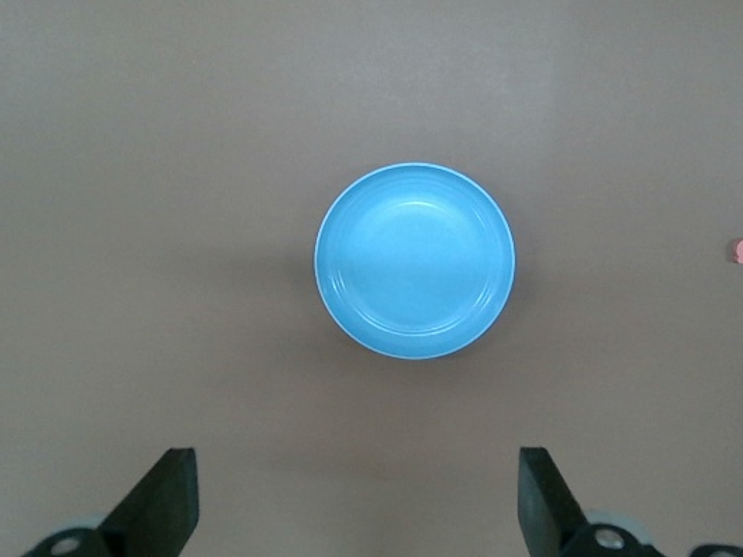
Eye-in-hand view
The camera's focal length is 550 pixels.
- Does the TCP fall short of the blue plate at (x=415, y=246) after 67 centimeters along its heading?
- no
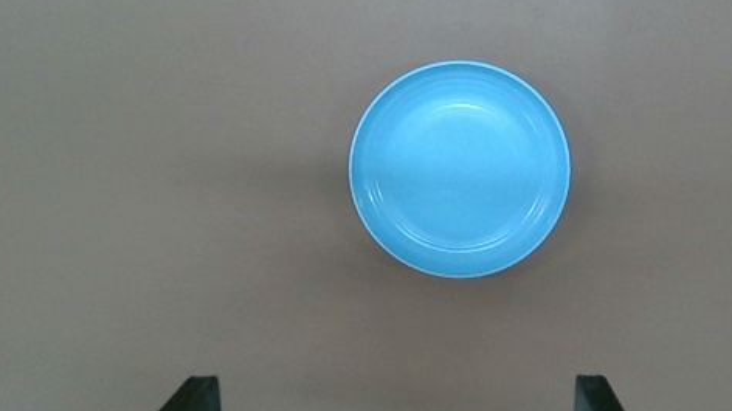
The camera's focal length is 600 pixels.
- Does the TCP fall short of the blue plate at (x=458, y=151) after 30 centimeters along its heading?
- yes
